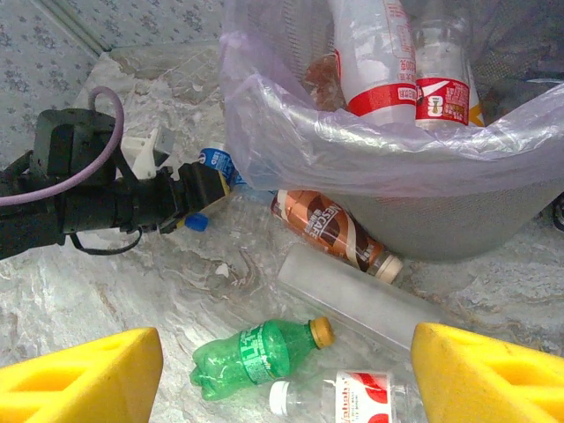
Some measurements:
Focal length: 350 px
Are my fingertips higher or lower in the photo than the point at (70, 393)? higher
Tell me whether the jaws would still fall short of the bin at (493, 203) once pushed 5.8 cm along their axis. yes
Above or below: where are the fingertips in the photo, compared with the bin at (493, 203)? below
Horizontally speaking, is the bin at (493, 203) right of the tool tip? yes
